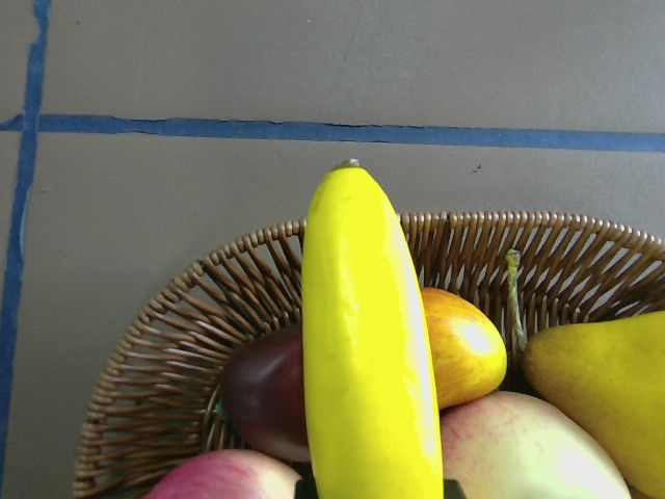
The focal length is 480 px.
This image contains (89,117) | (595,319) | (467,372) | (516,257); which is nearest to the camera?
(467,372)

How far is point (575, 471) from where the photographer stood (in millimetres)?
170

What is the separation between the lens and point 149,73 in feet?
0.861

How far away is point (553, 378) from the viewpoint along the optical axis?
20.4 cm

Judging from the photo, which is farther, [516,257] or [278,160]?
[278,160]

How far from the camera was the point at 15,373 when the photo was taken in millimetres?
248

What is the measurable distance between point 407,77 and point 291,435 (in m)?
0.190

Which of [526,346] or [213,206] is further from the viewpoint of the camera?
[213,206]

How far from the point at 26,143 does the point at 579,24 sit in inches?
12.16

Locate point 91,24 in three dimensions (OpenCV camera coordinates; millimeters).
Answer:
(-134, -124, 265)

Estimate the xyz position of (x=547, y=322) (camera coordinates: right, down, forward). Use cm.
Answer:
(10.8, 3.8, 24.4)

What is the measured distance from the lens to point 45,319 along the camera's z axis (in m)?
0.250

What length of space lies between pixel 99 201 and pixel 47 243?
35 mm

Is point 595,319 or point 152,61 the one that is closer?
point 595,319

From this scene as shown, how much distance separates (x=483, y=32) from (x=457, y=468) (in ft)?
0.724

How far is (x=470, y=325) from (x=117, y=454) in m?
0.162

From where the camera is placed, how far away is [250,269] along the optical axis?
0.709 ft

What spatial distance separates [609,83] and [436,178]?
0.356 feet

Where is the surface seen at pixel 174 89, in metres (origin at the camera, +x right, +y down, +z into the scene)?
(-0.087, -0.086, 0.261)

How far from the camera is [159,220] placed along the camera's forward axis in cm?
25.5

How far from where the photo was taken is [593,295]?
0.234 meters

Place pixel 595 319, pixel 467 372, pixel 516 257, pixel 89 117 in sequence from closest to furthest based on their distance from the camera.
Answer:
pixel 467 372 → pixel 516 257 → pixel 595 319 → pixel 89 117

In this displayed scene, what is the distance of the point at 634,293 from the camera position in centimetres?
22.5
